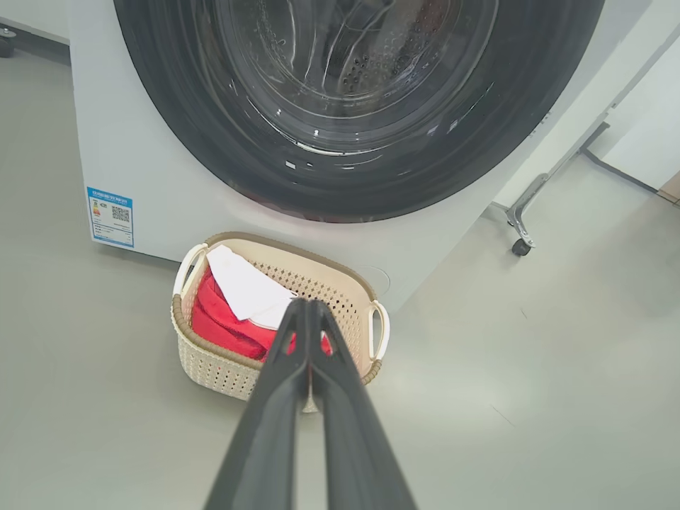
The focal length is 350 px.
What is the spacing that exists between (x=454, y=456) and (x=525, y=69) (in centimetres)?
54.4

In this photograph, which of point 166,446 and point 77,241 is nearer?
point 166,446

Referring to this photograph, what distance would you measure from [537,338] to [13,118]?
1.34 metres

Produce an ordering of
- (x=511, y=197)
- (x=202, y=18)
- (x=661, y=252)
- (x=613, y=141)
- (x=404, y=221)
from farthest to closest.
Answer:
1. (x=613, y=141)
2. (x=661, y=252)
3. (x=511, y=197)
4. (x=404, y=221)
5. (x=202, y=18)

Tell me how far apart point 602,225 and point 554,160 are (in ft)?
3.11

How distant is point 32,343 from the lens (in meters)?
0.41

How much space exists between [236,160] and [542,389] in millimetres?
766

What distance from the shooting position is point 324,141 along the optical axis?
449 mm

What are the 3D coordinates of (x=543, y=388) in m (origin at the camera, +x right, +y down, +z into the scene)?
(0.428, 0.282, 0.775)

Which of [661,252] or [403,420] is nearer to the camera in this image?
[403,420]

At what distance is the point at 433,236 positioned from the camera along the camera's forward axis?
21.76 inches

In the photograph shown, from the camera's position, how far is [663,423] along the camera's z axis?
863 mm

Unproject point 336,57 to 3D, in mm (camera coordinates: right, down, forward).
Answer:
(-3, -233, 406)

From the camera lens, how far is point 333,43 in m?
0.40

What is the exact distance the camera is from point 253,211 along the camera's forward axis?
50.2 centimetres

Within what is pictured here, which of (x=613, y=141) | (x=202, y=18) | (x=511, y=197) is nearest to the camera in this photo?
(x=202, y=18)

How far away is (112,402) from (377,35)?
1.791ft

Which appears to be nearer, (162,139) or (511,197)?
(162,139)

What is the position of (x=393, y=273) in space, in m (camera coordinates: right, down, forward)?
(0.090, 0.032, 0.607)

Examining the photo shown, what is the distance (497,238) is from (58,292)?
119.5cm

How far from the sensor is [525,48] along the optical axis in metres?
0.34

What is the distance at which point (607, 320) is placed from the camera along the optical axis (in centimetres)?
111.9

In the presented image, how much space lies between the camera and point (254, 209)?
0.50m
